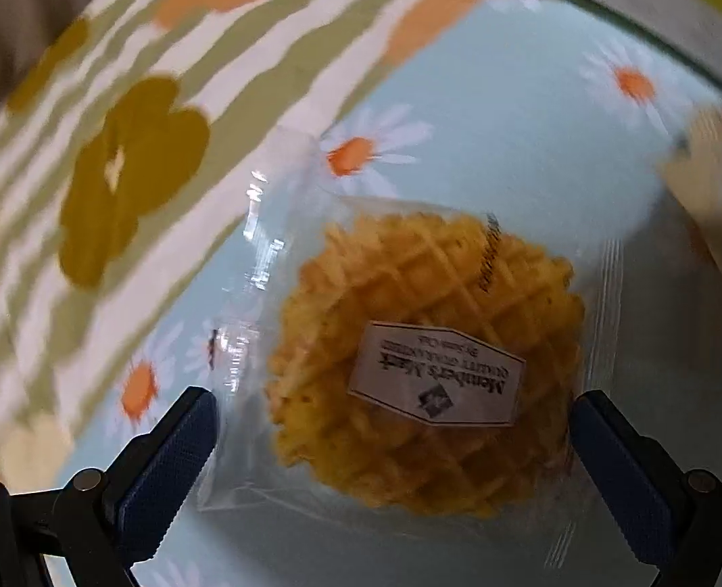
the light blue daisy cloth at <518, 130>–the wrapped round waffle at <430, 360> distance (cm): 10
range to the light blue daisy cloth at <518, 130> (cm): 14
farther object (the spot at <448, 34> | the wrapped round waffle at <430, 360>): spot at <448, 34>
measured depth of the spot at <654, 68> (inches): 5
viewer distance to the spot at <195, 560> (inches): 5
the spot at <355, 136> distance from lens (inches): 7
